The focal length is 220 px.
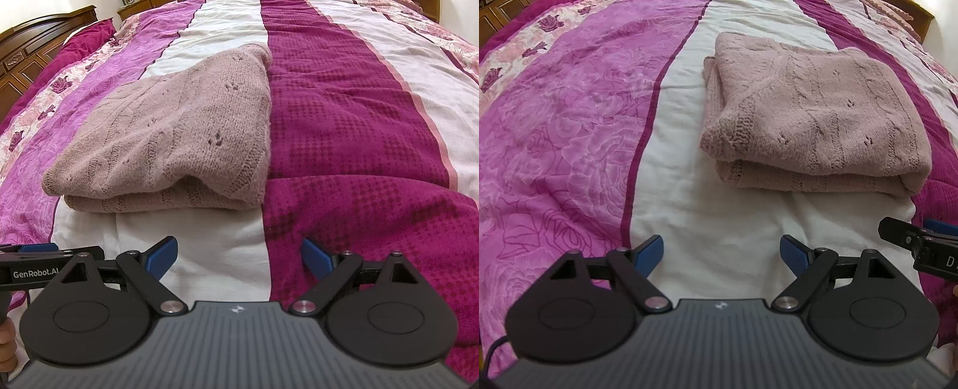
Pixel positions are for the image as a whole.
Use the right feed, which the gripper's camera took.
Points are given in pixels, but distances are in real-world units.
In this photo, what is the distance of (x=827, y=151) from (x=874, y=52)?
1.457 ft

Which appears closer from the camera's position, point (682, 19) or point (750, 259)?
point (750, 259)

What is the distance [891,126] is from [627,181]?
227 mm

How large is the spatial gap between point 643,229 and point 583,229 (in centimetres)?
5.4

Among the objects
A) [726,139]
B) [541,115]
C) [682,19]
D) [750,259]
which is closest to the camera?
[726,139]

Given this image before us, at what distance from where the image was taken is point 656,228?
16.4 cm

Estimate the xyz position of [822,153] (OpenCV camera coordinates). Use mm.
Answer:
(69, -21, 142)

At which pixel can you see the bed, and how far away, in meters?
(719, 215), 0.170 meters

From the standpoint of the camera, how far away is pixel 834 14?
20.93 inches

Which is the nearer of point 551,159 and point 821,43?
point 551,159

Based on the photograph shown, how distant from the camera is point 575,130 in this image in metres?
0.20

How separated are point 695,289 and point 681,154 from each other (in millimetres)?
113

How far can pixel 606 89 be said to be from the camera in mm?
237

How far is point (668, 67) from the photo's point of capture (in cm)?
26.7

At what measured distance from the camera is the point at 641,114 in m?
0.21

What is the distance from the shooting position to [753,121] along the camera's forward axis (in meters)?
0.12

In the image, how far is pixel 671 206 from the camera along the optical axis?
0.17 metres

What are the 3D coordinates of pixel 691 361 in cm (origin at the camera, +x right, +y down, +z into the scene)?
(-0.7, 4.0, 3.9)
